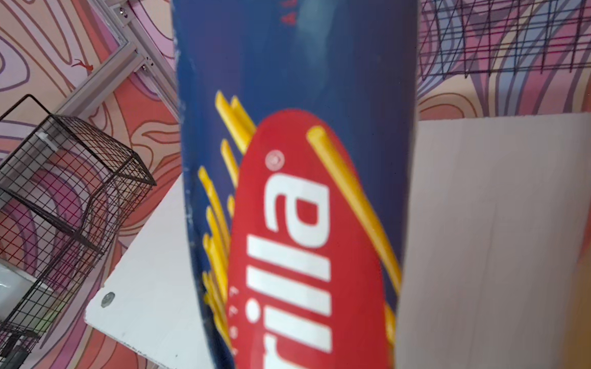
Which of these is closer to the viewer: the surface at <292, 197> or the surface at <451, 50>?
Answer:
The surface at <292, 197>.
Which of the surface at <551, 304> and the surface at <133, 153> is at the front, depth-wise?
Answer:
The surface at <551, 304> is closest.
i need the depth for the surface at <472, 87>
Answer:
Estimated at 42.4 centimeters.
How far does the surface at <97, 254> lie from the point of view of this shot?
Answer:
47.9 centimeters, roughly.
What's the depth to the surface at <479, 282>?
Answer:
Depth: 15.4 centimeters.
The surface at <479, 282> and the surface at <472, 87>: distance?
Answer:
About 33.4 centimeters.
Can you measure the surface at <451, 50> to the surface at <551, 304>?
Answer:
The distance is about 34.2 centimeters.
